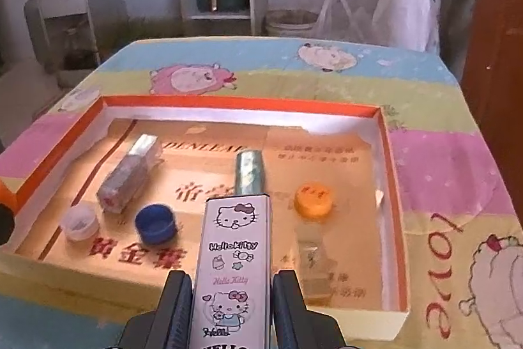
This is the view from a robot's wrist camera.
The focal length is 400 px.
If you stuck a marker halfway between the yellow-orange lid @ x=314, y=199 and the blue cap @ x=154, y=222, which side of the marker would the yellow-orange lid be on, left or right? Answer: Right.
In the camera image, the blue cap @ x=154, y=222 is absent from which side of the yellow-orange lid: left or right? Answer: Right.
